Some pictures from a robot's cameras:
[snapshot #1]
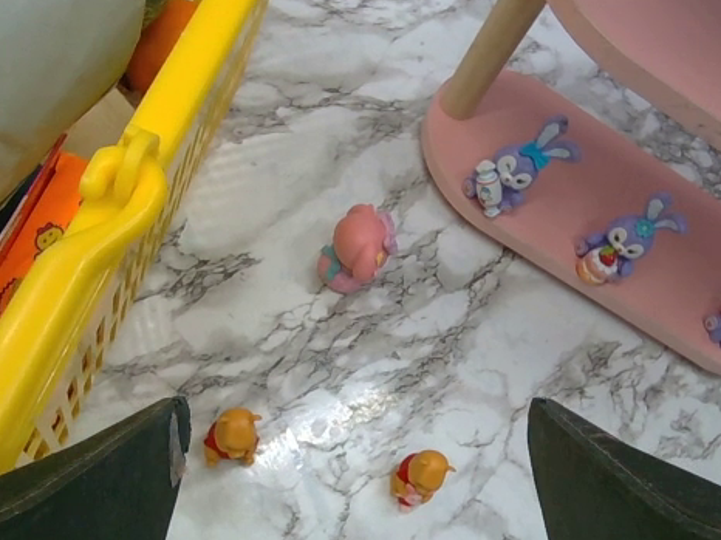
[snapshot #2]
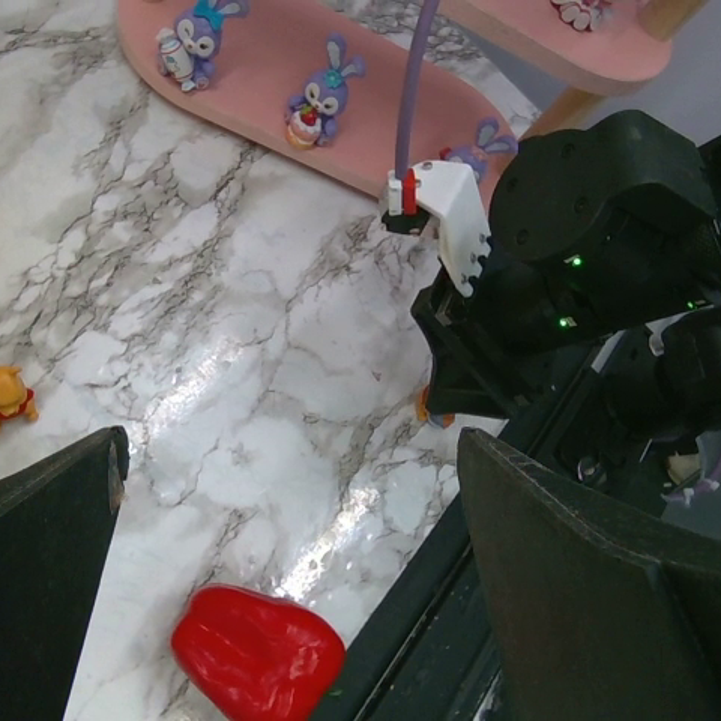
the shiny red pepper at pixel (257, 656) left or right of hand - Left.
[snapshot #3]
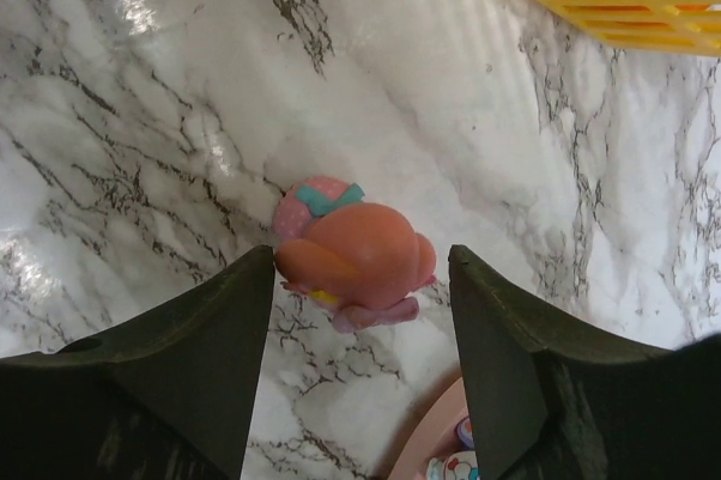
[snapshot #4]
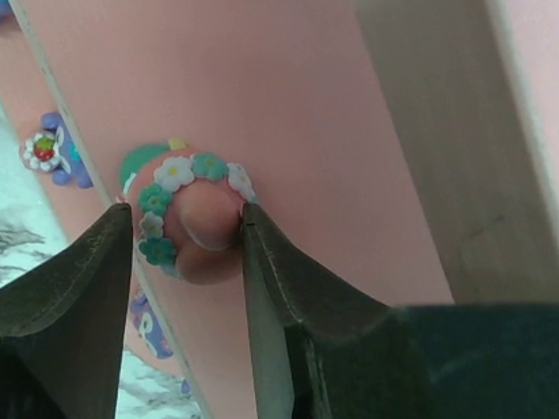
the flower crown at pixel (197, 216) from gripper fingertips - 0.4 cm.
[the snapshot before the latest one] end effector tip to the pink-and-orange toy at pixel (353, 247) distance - 0.4 cm.
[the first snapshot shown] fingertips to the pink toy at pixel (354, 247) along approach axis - 22.1 cm.
